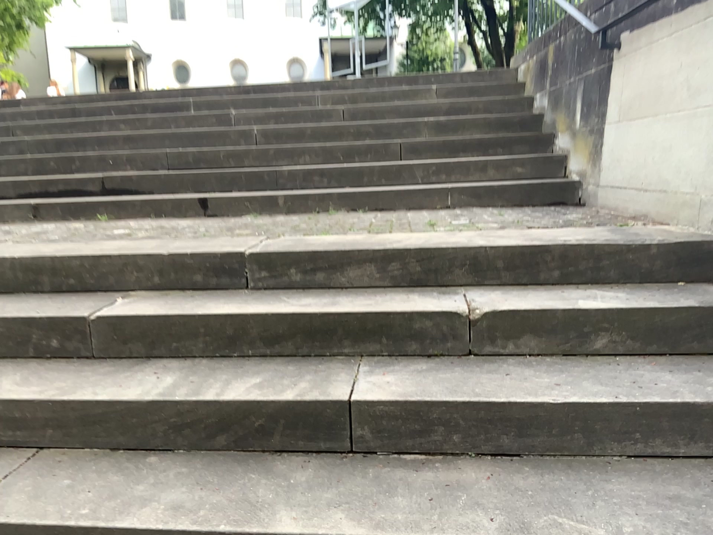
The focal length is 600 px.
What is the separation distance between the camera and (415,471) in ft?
4.81

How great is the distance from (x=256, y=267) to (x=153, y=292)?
44cm

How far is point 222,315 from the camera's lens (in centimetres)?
206

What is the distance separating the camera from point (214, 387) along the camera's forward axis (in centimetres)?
170

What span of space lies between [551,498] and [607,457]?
0.26 metres

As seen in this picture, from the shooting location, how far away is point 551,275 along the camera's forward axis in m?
2.01

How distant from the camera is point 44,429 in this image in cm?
168

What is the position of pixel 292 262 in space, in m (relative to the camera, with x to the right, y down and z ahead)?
(-0.21, -0.02, 2.18)

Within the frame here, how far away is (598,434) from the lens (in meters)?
1.49

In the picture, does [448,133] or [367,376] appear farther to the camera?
[448,133]

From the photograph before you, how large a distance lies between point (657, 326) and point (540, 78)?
3098 millimetres

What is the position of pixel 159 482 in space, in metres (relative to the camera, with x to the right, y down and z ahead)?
(-0.47, 0.53, 1.47)

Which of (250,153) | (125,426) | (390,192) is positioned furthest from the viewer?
(250,153)

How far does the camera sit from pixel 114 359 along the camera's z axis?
185 cm

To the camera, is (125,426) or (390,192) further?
(390,192)

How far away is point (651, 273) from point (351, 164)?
2.55 meters

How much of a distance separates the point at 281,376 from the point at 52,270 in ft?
4.16

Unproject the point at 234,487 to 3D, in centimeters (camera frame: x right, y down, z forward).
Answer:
(-28, 53, 143)

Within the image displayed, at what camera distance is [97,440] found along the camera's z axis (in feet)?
5.43

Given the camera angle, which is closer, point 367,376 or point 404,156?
point 367,376

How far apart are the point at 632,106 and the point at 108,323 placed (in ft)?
7.99

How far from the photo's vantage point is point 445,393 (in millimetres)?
1593

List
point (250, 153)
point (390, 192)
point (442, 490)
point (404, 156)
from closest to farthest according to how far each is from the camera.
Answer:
point (442, 490)
point (390, 192)
point (404, 156)
point (250, 153)
